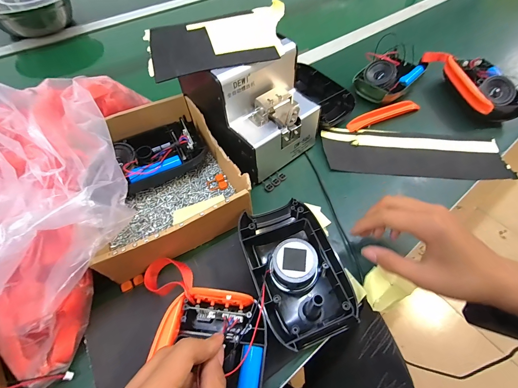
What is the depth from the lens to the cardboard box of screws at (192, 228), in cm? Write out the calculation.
Edge pixels: (181, 95), (119, 283)
Physical size parallel to the image plane ≈ 26.5 cm
Apparent size = √((181 − 119)² + (283 − 95)²) = 198 px
Focal length ≈ 270 px
Depth = focal length × physical size ÷ apparent size = 270 × 26.5 ÷ 198 = 36.1 cm
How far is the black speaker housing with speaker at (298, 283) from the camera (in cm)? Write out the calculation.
Edge pixels: (277, 208), (322, 340)
Physical size parallel to the image plane ≈ 15.9 cm
Apparent size = √((322 − 277)² + (340 − 208)²) = 139 px
Depth = focal length × physical size ÷ apparent size = 270 × 15.9 ÷ 139 = 30.9 cm
